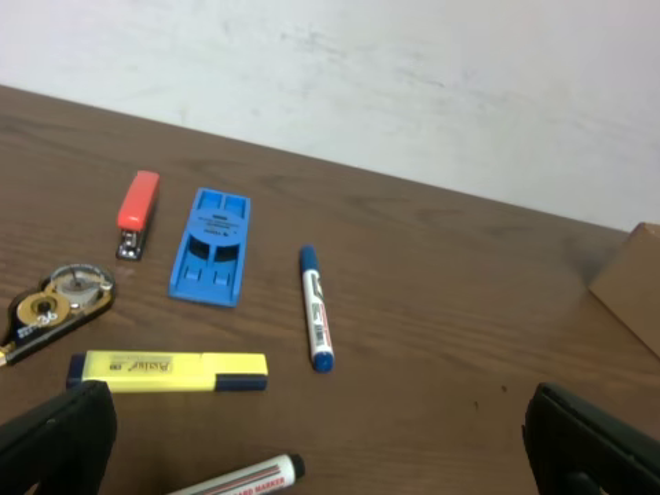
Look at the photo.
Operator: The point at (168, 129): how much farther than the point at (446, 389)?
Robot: about 0.217 meters
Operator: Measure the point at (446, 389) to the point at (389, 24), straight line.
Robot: about 0.419 meters
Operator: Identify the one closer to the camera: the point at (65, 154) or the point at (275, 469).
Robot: the point at (275, 469)
